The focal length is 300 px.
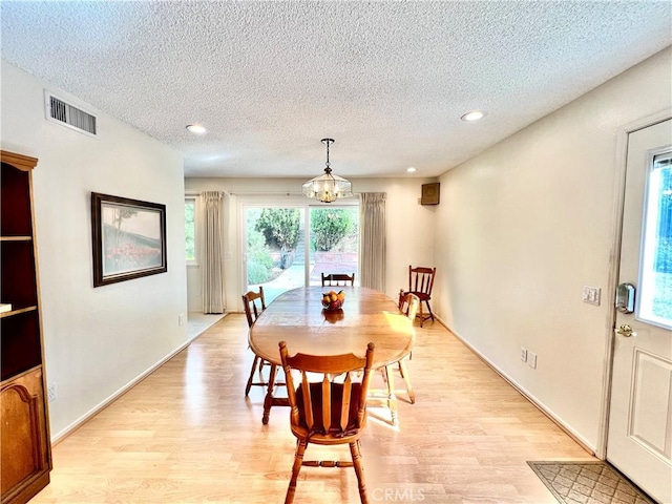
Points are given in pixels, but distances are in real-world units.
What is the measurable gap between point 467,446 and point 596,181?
1.97 metres

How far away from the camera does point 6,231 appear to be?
1.59 metres

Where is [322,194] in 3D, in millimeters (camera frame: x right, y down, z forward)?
(-131, -570, 2957)

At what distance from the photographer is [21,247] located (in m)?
1.59

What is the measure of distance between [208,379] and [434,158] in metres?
3.69

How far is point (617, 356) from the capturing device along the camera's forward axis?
1.80 m

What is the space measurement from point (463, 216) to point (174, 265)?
377 cm

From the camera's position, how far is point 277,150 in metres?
3.54

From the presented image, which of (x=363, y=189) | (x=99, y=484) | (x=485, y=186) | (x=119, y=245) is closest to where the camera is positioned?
(x=99, y=484)

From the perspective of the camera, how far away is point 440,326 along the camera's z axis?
4.74 m

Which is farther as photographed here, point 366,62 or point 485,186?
point 485,186

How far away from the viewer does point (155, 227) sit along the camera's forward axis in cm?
312

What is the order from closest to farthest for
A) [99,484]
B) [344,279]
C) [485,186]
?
1. [99,484]
2. [485,186]
3. [344,279]

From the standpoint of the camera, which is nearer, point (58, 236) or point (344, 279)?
point (58, 236)

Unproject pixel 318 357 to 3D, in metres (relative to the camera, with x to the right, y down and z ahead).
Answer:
(-0.08, 0.48, 1.34)

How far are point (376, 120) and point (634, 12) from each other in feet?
5.28

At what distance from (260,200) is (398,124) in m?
3.24

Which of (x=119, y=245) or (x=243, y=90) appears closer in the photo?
(x=243, y=90)

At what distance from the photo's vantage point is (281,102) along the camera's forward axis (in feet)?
7.36

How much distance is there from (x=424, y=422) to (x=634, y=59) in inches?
104

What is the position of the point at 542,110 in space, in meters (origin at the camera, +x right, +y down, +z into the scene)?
(1.64, -1.12, 2.35)

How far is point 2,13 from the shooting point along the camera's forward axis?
1360 mm

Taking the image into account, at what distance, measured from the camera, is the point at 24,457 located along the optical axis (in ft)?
5.20
